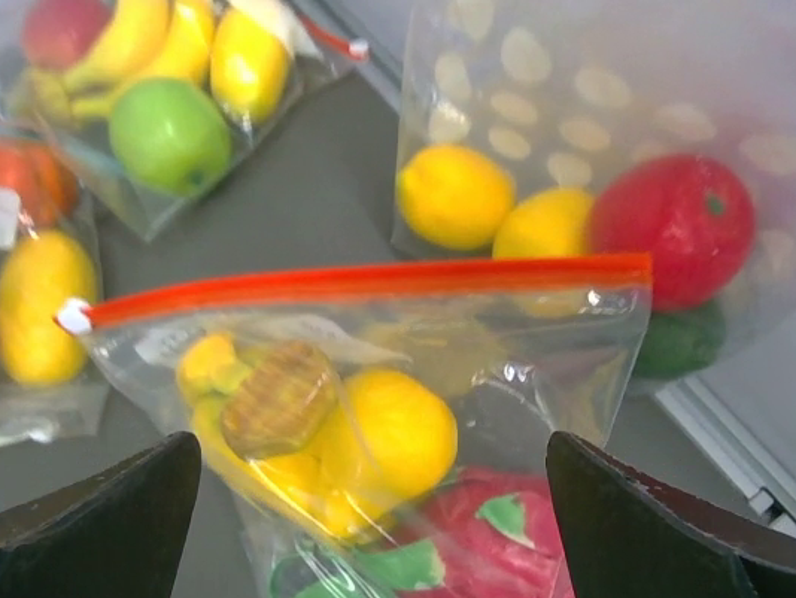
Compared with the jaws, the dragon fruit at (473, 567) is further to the right in the image.
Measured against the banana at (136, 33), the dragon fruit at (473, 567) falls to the right in the image.
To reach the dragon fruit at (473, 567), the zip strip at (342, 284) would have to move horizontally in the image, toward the right.
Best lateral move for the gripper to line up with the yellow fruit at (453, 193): right.
